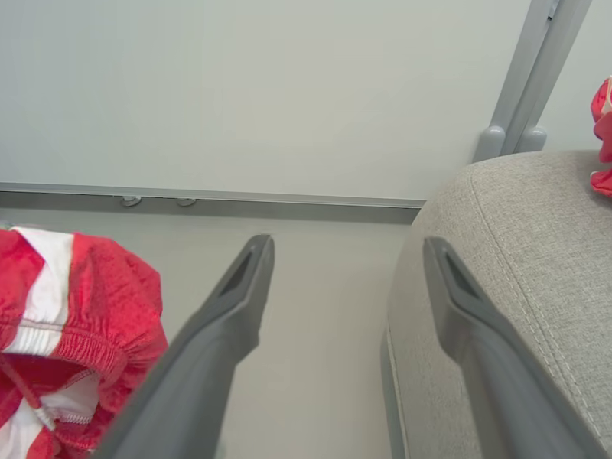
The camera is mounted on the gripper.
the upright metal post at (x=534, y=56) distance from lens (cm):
51
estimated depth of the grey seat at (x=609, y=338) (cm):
19
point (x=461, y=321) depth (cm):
8
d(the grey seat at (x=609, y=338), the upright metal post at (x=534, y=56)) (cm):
47
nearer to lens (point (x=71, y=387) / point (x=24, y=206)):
point (x=71, y=387)
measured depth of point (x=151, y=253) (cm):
70
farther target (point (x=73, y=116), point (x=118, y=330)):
point (x=73, y=116)
